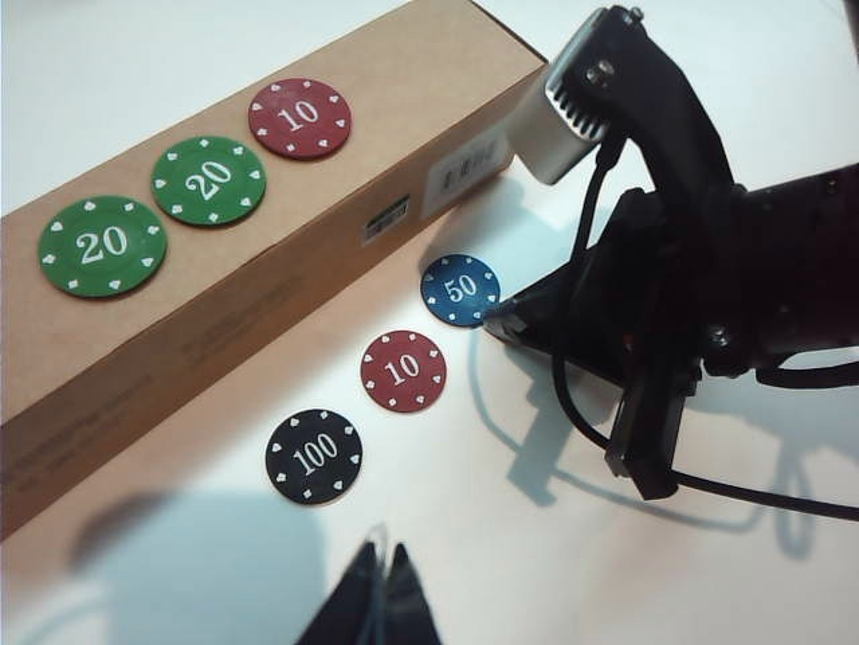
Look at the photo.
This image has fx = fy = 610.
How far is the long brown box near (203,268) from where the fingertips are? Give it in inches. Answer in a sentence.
That's about 5.6 inches.
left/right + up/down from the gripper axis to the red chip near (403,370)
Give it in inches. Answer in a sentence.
In the end effector's frame, pointing the fingers straight at the red chip near (403,370) calls for a shift of 0.4 inches left and 2.7 inches down.
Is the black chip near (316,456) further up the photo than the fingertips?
Yes.
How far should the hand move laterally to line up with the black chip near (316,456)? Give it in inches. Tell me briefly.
Roughly 1.7 inches left for the black chip near (316,456).
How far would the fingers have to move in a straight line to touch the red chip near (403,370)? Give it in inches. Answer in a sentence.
The fingertips are 6.9 inches from the red chip near (403,370).
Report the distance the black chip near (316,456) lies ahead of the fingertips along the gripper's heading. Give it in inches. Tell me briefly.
5.0 inches from the fingertips.
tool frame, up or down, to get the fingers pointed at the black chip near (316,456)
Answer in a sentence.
In the gripper's own frame, pointing straight at the black chip near (316,456) requires the gripper to move down.
